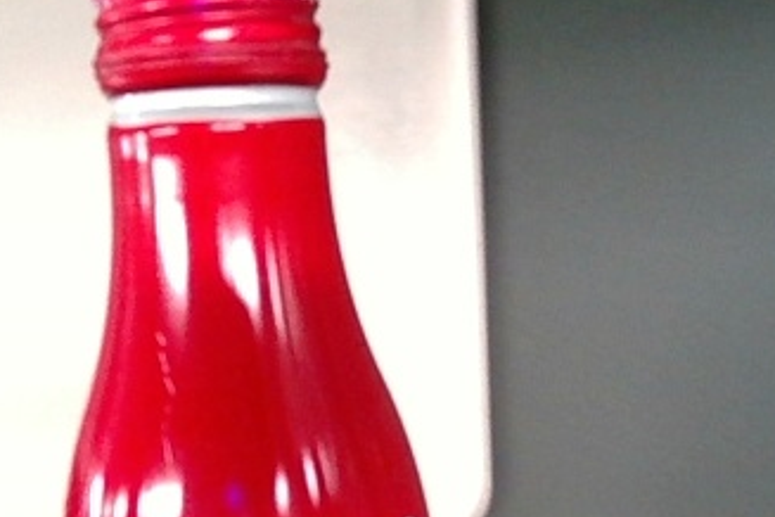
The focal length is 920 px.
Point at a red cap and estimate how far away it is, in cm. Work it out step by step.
Pixel: (205, 1)
Edge pixels: (97, 11), (315, 1)
Size in the image = sqrt((315 - 97)^2 + (11 - 1)^2) = 218 px
Real size ≈ 2.4 cm
Depth = focal length * real size / size in the image = 920 * 2.4 / 218 = 10.1 cm
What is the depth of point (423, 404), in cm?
39.9
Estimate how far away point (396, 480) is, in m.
0.108
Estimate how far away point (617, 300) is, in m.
0.377
